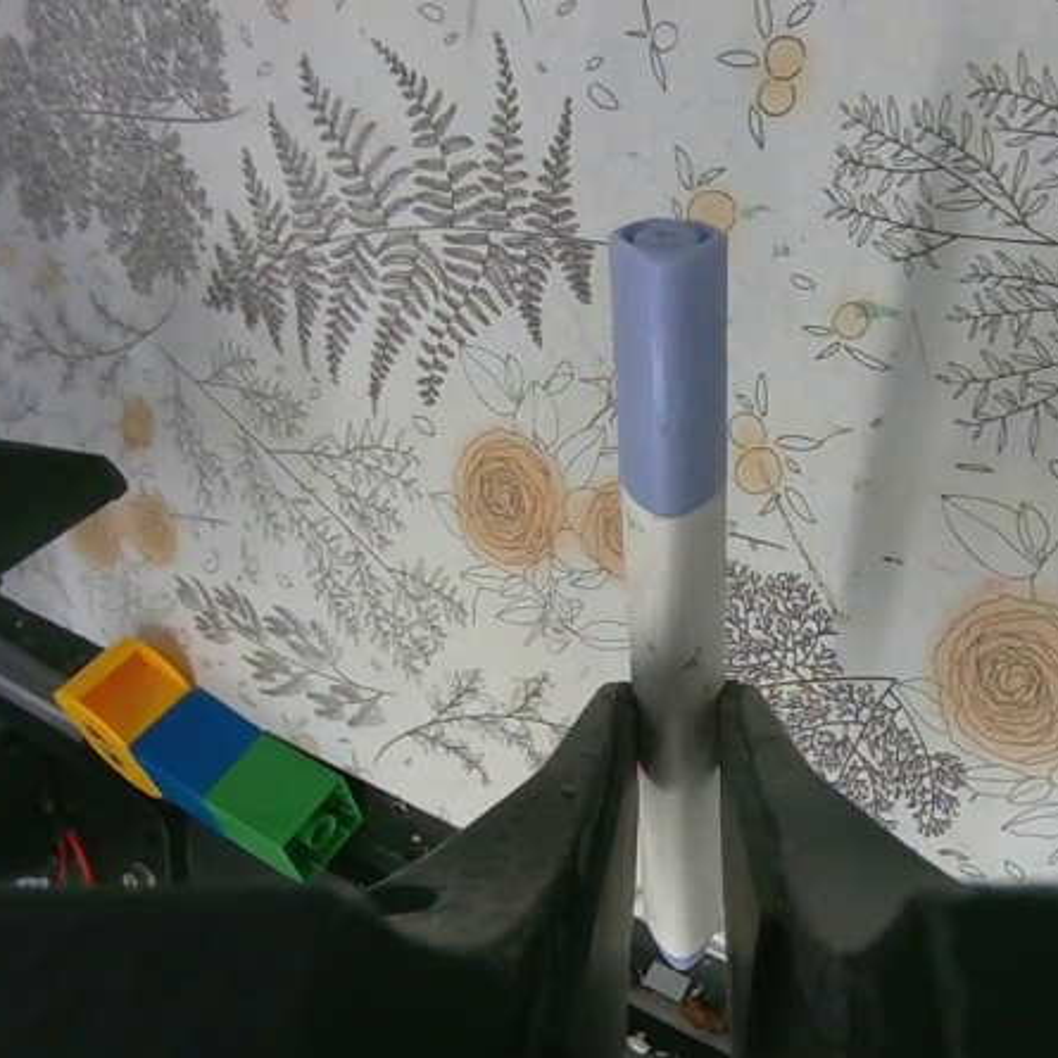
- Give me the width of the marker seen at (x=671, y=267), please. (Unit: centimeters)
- The width of the marker seen at (x=671, y=267) is 1.2 centimeters.
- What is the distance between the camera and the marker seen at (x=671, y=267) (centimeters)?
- The camera sees the marker seen at (x=671, y=267) at a depth of 9.9 centimeters.
